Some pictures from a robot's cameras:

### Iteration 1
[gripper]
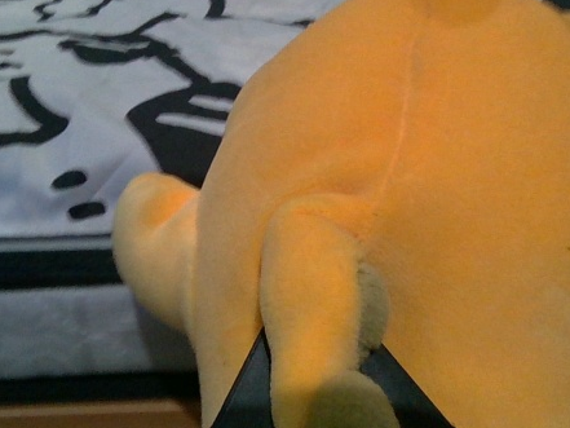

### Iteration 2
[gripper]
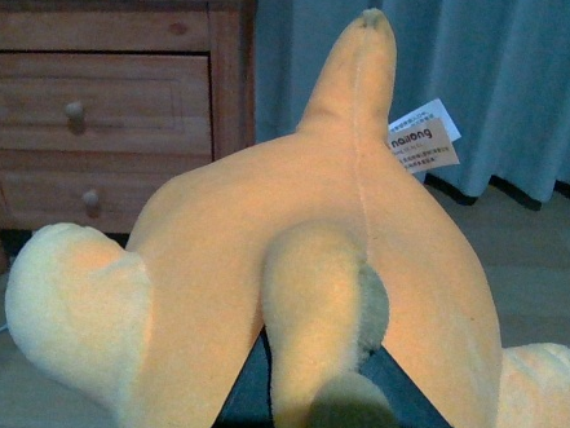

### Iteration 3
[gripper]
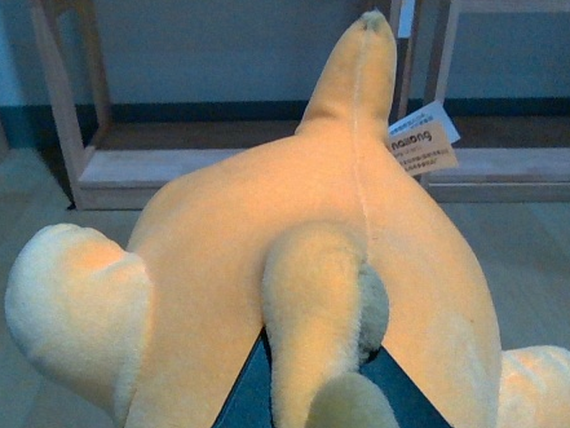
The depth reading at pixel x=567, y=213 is 110.0 centimeters.
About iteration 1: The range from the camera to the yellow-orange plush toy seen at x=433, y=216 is 10.0 centimeters.
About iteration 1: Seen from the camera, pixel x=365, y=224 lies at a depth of 9.4 centimeters.
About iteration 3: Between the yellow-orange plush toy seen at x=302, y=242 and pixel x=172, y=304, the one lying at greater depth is pixel x=172, y=304.
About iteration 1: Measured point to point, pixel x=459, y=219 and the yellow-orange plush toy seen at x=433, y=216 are 0.5 centimeters apart.
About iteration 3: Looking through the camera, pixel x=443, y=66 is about 94.1 centimeters away.
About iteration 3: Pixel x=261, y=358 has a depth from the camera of 7.7 centimeters.
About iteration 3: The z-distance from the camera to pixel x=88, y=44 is 113.0 centimeters.
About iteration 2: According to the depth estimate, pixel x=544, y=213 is 112.5 centimeters from the camera.
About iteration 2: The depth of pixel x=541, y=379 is 15.5 centimeters.
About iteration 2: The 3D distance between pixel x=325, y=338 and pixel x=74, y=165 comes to 79.2 centimeters.
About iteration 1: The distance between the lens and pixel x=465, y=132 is 10.9 centimeters.
